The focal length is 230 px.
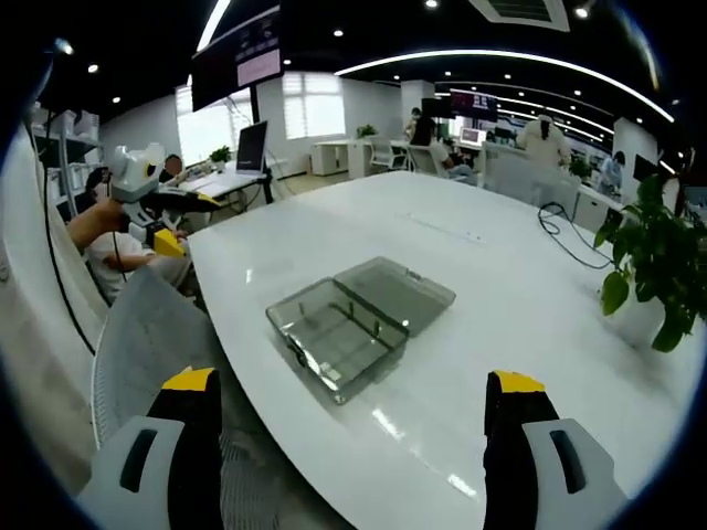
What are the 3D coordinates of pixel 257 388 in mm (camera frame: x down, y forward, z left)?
(150, 251, 122)

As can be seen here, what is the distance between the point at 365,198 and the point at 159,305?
74.6 centimetres

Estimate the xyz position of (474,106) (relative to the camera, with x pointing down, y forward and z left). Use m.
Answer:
(-1.913, 1.967, -1.406)

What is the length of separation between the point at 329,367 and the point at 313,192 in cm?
82.8

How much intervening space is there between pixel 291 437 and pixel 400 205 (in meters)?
0.718

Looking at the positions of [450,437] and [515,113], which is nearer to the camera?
[450,437]

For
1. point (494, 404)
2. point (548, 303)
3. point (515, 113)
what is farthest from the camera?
point (515, 113)

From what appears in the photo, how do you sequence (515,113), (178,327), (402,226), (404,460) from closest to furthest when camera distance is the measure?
(404,460) → (178,327) → (402,226) → (515,113)

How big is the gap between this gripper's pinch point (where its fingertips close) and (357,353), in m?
0.175

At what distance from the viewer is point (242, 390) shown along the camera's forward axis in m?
0.259

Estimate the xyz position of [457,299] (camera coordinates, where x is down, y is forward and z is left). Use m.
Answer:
(0.051, 0.367, -0.176)

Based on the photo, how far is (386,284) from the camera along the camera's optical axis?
372mm

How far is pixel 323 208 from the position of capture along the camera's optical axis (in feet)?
2.554

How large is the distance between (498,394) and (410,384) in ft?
0.638

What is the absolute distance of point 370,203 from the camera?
0.786m

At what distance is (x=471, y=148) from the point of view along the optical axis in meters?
2.259

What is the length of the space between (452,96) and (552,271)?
8.787 ft

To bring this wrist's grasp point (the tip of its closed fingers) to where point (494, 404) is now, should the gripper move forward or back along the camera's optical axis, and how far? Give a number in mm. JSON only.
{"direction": "back", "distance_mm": 53}

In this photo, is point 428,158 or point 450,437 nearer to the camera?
point 450,437

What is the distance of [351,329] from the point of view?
329mm

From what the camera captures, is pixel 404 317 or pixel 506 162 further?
pixel 506 162

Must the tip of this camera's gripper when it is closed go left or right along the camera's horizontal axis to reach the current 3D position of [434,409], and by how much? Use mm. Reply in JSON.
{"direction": "right", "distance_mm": 87}

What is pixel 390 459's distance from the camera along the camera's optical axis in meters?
0.176

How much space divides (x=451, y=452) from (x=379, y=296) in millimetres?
239

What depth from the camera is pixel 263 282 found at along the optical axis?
440 millimetres

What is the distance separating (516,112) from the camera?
386.5 cm

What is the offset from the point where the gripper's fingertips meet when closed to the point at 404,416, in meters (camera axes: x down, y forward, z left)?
(0.100, 0.091, -0.052)
